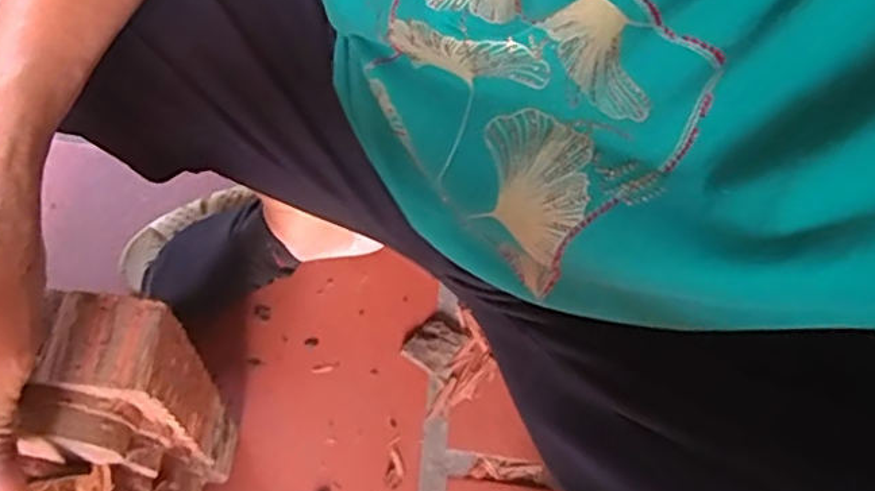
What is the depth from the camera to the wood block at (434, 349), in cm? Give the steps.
Opposite edges: (458, 316), (418, 367)
True size across the line of sight ≈ 5.4 cm
Apparent size = √((458 - 418)² + (367 - 316)²) = 65 px
Focal length ≈ 750 px
Depth = focal length · true size / apparent size = 750 · 5.4 / 65 = 62.3 cm
